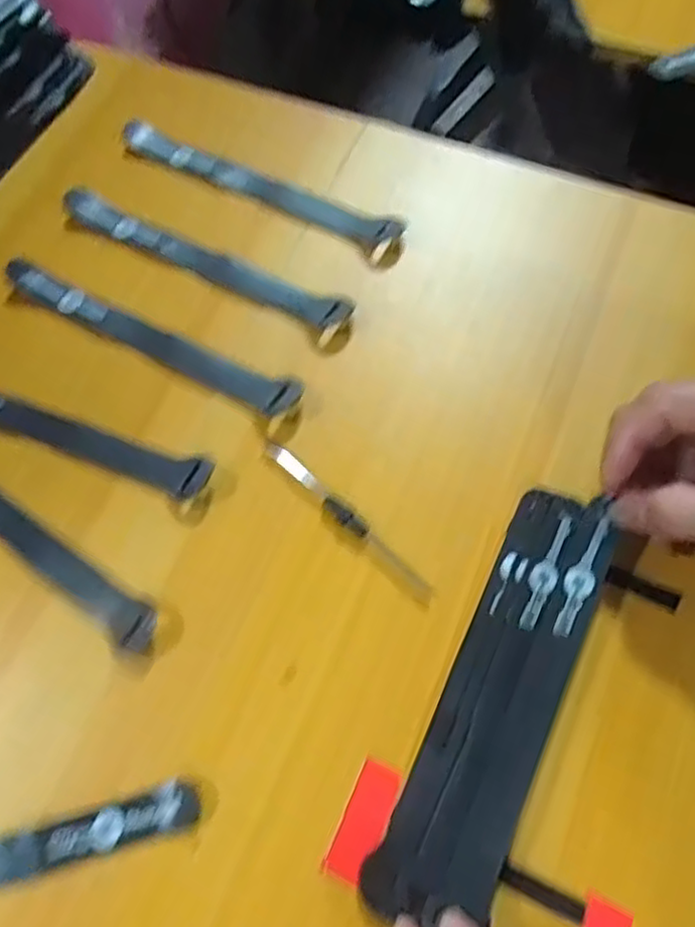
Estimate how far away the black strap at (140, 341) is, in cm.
38.1
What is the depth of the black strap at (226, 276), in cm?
40.1
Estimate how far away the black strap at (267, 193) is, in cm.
41.8
